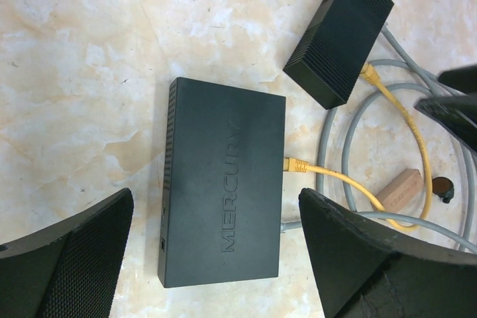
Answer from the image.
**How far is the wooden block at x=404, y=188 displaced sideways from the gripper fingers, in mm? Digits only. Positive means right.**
+217

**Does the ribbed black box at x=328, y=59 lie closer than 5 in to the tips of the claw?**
no

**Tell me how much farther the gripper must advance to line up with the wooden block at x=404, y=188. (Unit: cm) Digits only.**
10.5

